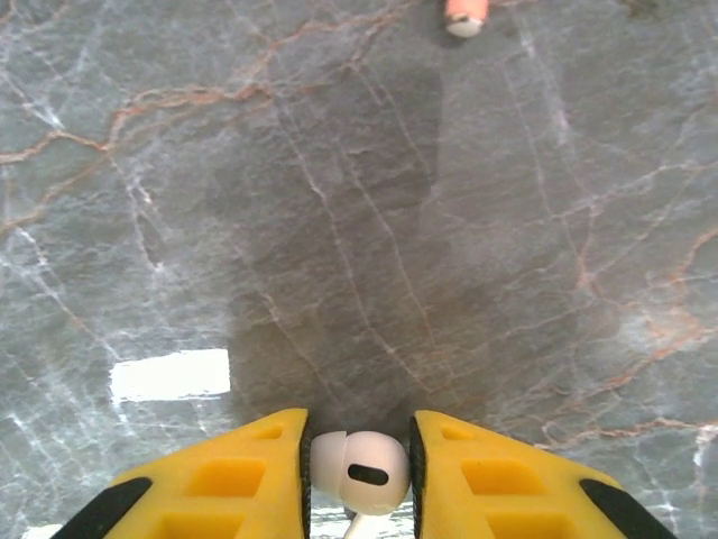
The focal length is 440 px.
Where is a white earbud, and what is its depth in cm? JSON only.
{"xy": [360, 468], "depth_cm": 8.3}
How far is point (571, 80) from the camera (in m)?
0.076
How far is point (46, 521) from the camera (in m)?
0.100
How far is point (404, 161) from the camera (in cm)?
7.9
